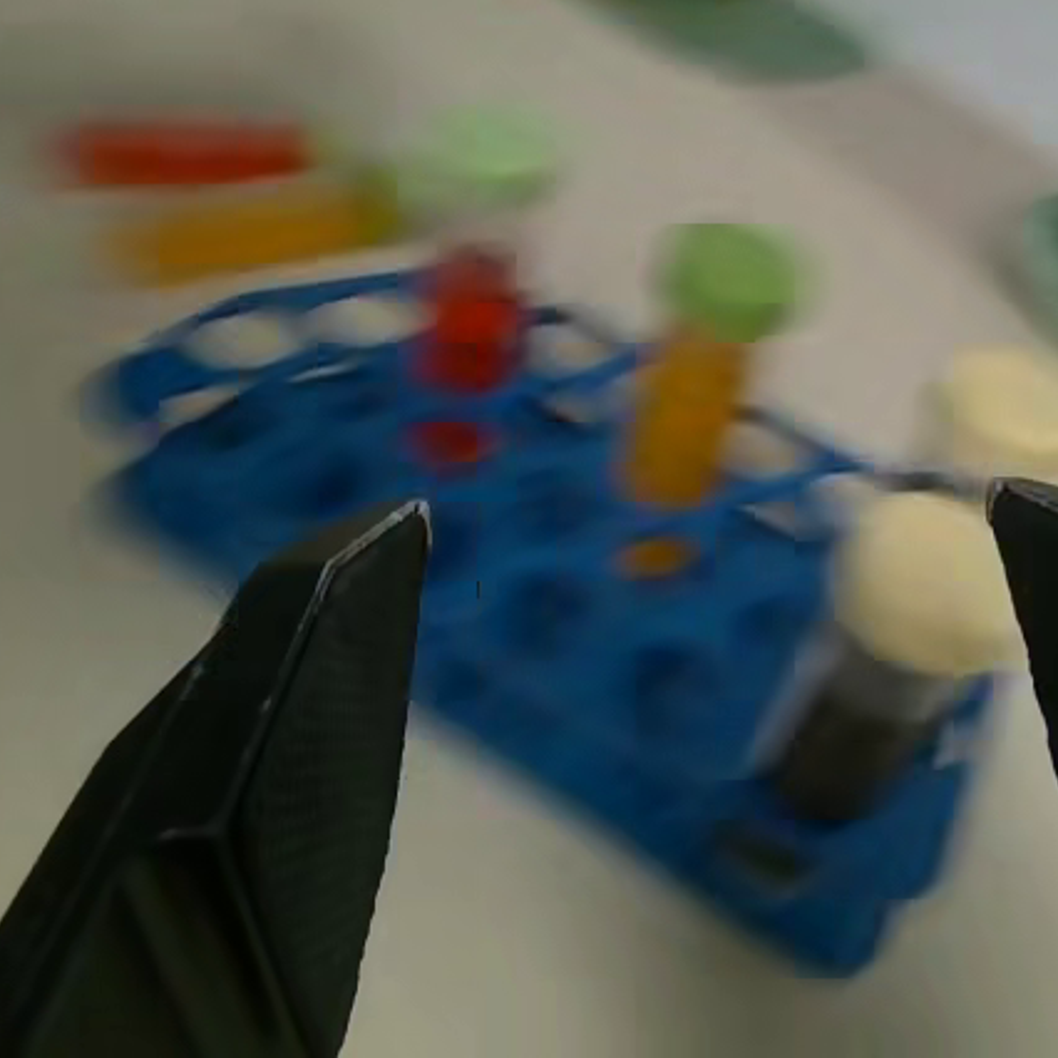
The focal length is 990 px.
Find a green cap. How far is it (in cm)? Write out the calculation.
Location: (731, 276)
Opposite edges: (661, 283), (800, 283)
Apparent size = 800 − 661 = 139 px
Real size ≈ 3.1 cm
Depth = focal length × real size / apparent size = 990 × 3.1 / 139 = 22.1 cm
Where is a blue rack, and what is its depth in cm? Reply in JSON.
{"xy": [622, 691], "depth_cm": 22.4}
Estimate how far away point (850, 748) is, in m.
0.19
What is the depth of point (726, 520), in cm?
27.2
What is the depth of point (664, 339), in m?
0.23
